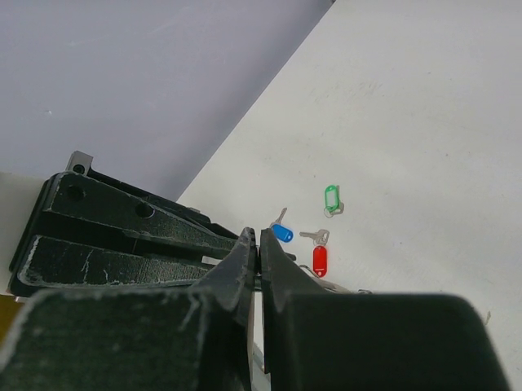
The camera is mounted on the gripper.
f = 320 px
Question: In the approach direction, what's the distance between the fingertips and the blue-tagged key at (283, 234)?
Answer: 8.6in

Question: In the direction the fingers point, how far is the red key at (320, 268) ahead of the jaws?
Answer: 5.5in

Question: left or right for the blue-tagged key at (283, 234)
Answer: Right

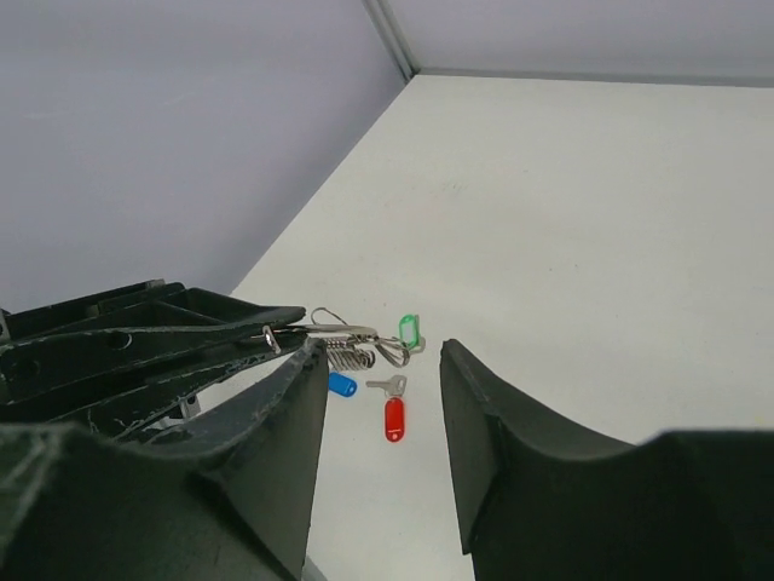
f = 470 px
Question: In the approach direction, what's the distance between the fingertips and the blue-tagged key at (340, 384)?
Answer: 7.7in

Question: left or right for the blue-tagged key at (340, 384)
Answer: Left

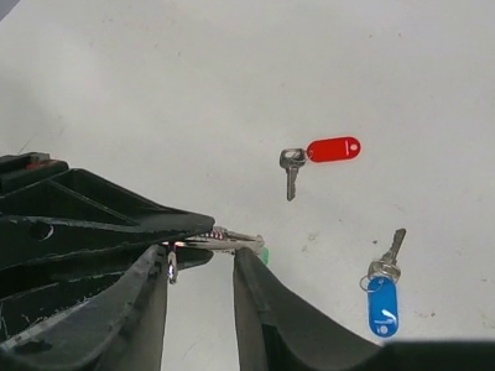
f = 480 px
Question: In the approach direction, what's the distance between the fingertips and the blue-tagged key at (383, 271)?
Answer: 5.0in

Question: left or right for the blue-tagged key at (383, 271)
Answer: Right

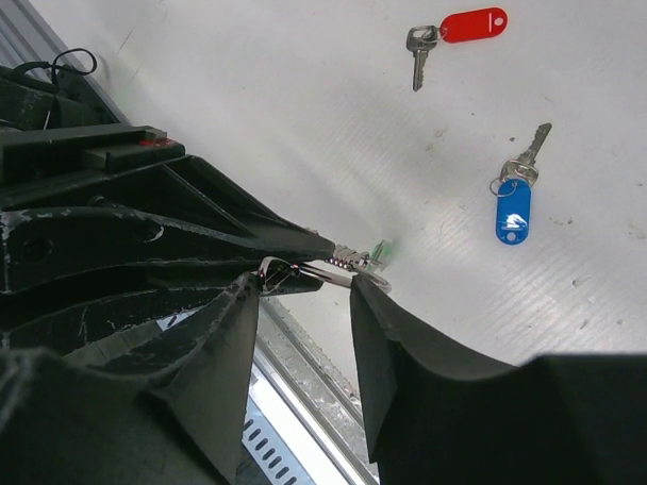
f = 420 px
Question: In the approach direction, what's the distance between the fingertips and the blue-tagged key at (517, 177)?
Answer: 5.7in

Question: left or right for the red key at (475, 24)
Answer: Right

